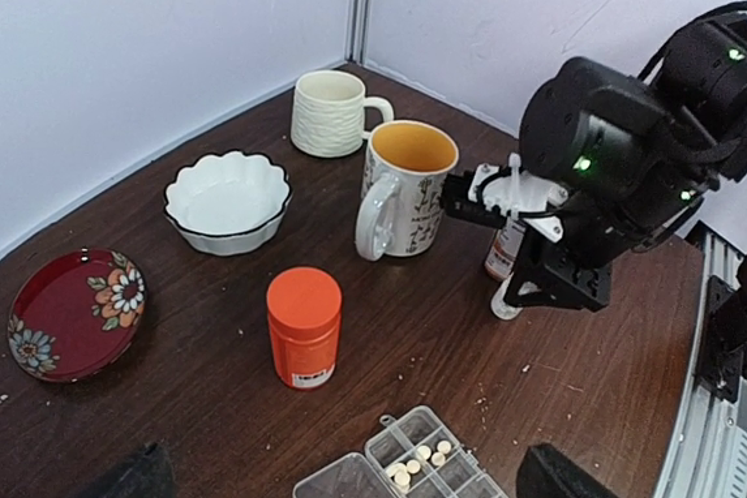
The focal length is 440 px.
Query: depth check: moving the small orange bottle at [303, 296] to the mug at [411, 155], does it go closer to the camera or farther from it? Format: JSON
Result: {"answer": "farther"}
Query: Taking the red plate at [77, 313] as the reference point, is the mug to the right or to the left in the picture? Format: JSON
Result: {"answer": "right"}
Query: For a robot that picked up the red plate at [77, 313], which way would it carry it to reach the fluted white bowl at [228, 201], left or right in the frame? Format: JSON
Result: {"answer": "right"}
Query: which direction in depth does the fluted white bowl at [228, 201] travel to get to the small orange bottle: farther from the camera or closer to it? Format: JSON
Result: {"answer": "closer"}
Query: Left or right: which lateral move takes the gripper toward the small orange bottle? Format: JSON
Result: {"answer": "left"}
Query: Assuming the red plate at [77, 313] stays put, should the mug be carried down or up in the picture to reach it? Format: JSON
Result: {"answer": "down"}
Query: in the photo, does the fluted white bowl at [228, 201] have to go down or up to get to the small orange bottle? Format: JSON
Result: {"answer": "down"}
